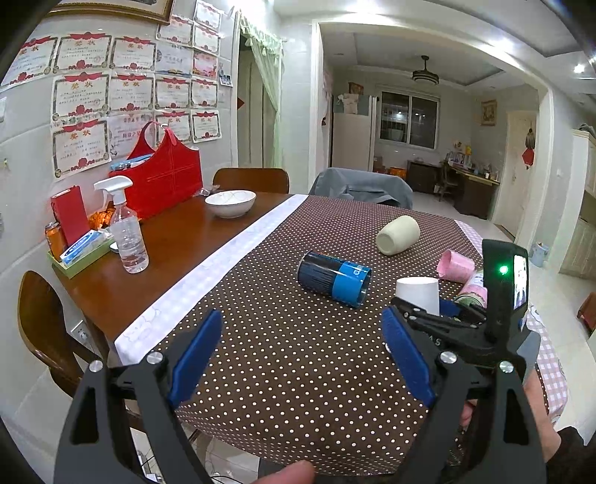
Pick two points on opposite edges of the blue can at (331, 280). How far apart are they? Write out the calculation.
Real size ≈ 6.0 cm
Endpoints: (327, 295), (339, 259)
Size in pixels = √((339 − 327)² + (295 − 259)²) = 38 px
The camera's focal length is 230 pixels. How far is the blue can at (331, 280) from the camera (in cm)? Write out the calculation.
Distance = focal length × real size / size in pixels = 230 × 6.0 / 38 = 36.3 cm
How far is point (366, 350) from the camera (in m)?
0.277
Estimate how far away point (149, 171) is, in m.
0.673
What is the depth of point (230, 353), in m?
0.268
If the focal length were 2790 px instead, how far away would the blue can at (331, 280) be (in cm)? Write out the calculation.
Distance = focal length × real size / size in pixels = 2790 × 6.0 / 38 = 440.5 cm
